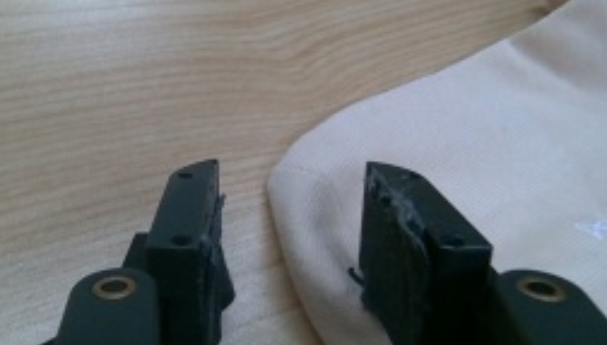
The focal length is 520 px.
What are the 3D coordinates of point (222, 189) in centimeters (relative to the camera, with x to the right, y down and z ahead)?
(-1.9, 0.4, 11.8)

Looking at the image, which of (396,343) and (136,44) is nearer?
(396,343)

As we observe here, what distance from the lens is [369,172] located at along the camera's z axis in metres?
0.10

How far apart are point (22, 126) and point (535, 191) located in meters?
0.12

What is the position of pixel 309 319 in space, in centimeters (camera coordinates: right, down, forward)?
(0.1, 3.1, 10.8)

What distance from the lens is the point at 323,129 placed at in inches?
5.06

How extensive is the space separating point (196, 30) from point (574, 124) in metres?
0.10

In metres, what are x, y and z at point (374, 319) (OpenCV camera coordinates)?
(0.013, 0.027, 0.097)

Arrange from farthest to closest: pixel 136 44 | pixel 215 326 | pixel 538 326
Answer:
pixel 136 44 > pixel 215 326 > pixel 538 326

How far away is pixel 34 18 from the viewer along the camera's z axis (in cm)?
12.7

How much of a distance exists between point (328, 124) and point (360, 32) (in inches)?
1.59

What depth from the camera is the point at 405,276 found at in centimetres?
8.1

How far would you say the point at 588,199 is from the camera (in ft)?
0.43

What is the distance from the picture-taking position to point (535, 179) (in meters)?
0.13

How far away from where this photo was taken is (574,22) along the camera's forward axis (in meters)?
0.17

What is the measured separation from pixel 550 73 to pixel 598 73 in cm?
1.4

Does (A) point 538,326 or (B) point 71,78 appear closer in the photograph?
(A) point 538,326

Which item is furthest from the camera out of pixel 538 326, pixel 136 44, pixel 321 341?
pixel 136 44

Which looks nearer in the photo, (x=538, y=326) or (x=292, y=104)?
(x=538, y=326)

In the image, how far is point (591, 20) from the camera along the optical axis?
169 mm

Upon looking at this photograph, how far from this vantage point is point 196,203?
0.08 m

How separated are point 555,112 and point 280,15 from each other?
0.264 ft
